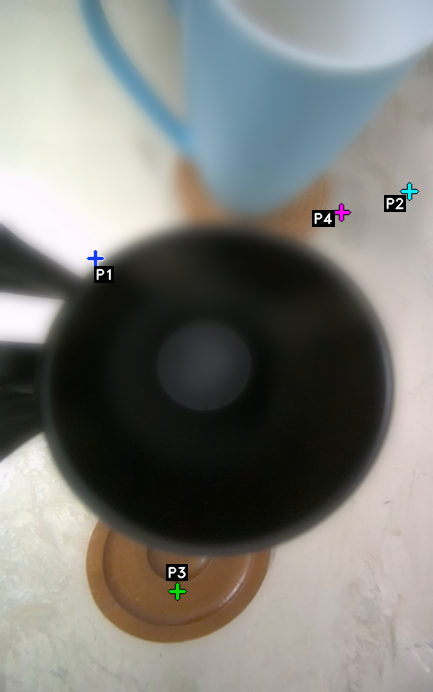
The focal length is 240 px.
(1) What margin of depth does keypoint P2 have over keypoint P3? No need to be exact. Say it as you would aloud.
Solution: thirty-nine millimetres
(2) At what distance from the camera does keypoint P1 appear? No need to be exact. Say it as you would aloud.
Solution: one hundred sixty-seven millimetres
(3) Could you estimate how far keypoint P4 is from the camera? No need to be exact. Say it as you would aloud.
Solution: one hundred eighty-nine millimetres
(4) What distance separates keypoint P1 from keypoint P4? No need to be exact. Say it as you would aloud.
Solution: one hundred seventy-five millimetres
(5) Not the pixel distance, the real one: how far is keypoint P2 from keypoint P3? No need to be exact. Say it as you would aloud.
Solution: three hundred thirty-four millimetres
